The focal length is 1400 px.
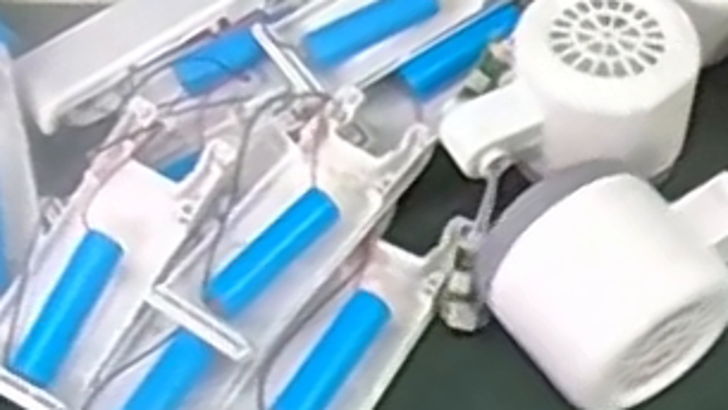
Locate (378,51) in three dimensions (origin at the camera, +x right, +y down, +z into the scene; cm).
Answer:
(0.5, -5.4, 48.7)

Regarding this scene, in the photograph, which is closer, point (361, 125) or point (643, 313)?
point (643, 313)

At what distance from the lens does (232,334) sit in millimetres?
420

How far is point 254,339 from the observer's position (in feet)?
1.38

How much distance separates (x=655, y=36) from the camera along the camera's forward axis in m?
0.45

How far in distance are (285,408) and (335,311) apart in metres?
0.04

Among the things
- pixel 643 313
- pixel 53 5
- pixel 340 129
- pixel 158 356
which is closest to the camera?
pixel 643 313

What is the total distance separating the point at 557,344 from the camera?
0.40 meters

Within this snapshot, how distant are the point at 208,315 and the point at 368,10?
0.13 metres

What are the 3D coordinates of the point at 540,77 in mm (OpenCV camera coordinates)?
(56, -40, 445)

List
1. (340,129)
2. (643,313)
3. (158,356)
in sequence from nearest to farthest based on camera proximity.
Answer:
1. (643,313)
2. (158,356)
3. (340,129)

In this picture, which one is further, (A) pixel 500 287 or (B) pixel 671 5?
(B) pixel 671 5

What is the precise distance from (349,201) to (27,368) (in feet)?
0.38

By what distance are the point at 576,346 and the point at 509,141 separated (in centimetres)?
8.2

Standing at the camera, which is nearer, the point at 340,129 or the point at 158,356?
the point at 158,356

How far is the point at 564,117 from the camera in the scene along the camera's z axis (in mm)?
441

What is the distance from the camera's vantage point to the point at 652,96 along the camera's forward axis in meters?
0.43

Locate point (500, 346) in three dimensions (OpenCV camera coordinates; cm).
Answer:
(4.2, 4.4, 43.8)

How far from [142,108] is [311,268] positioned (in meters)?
0.08

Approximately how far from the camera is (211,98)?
0.49 metres

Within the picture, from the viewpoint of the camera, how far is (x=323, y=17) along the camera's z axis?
0.49 m

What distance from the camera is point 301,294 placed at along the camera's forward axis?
0.43m
